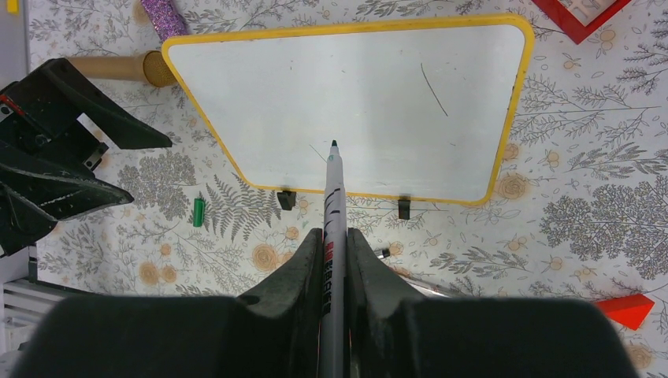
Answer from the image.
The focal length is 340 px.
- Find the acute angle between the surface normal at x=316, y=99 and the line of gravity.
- 50°.
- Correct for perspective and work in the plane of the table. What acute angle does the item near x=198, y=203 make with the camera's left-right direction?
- 86°.
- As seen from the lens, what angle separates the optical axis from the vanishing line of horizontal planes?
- 72°.
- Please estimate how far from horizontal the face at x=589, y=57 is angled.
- 0°.
